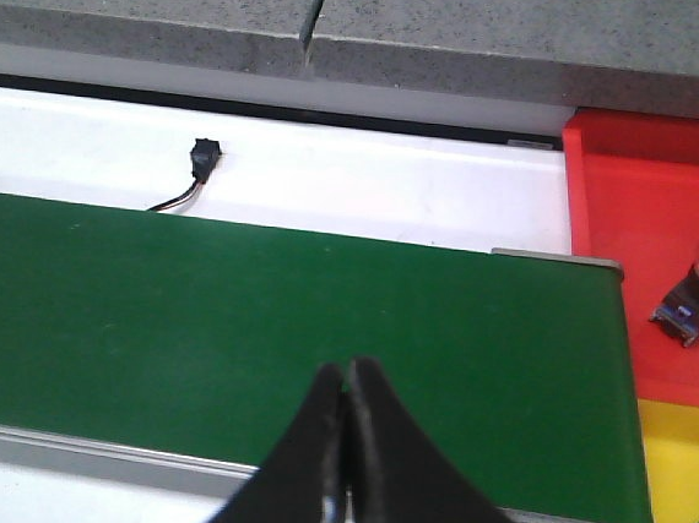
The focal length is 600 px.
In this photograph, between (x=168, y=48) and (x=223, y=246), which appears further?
(x=168, y=48)

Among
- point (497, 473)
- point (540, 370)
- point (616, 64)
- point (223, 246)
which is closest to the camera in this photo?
point (497, 473)

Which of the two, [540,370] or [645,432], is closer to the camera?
[540,370]

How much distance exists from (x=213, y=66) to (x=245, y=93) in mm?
47

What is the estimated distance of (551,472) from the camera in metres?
0.298

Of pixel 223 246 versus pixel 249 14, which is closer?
pixel 223 246

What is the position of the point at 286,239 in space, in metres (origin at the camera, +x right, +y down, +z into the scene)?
(-0.040, -0.014, 0.377)

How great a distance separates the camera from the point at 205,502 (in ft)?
1.157

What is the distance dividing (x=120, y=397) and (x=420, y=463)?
27.5cm

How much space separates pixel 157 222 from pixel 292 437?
322 millimetres

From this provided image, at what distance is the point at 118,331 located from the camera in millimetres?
341

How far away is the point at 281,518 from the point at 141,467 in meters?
0.285

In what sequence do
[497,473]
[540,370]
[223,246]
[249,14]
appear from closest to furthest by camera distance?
[497,473] → [540,370] → [223,246] → [249,14]

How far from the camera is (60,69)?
54.5 cm

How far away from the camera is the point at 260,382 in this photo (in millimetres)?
324

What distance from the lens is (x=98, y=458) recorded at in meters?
0.313

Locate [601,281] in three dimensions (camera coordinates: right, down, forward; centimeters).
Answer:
(14.9, 1.1, 36.1)

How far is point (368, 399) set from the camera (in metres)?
0.098

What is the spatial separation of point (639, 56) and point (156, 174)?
38.6cm

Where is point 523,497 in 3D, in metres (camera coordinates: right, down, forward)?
(0.082, 0.111, 0.292)

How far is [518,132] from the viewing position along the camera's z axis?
1.730 ft

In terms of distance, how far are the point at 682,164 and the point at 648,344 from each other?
0.184 m

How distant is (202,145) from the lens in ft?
1.646
